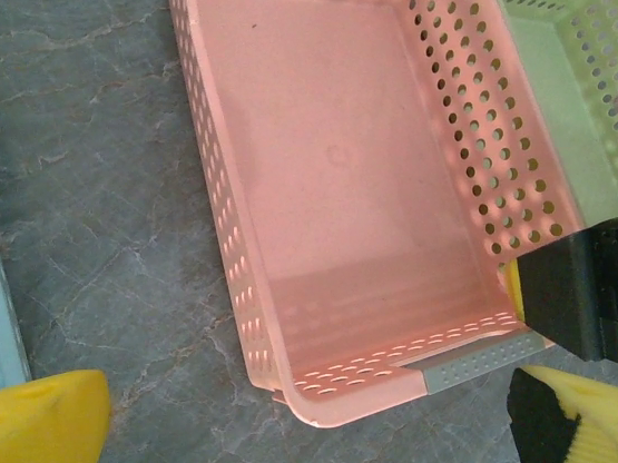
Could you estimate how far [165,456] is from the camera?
0.218 m

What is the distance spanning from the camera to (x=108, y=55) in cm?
26.0

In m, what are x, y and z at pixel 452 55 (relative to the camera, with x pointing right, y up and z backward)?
(0.111, 0.137, -0.339)

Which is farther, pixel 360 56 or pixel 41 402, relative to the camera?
pixel 360 56

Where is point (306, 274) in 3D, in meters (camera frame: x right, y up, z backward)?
(-0.001, -0.027, -0.273)

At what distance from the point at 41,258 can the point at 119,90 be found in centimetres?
10.8

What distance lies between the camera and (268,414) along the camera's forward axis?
24.4cm

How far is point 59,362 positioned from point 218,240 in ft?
0.330

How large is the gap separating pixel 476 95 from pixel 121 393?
0.986ft

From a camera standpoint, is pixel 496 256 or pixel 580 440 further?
pixel 496 256

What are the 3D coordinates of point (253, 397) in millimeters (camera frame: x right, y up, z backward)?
(-31, -93, -244)

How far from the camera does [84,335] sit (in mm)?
217

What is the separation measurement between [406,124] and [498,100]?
0.067 m

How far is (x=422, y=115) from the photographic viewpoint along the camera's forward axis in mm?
352

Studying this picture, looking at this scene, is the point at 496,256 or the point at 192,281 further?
the point at 496,256

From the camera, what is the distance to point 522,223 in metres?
0.298

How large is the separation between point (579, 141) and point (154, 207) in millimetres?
390

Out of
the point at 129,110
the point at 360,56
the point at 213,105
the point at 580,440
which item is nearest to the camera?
the point at 580,440

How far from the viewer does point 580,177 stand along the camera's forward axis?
0.404 metres

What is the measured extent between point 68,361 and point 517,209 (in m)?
0.287

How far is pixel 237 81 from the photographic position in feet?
0.951

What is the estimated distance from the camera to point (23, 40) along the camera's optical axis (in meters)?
0.242

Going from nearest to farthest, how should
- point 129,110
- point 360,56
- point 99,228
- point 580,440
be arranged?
point 580,440
point 99,228
point 129,110
point 360,56
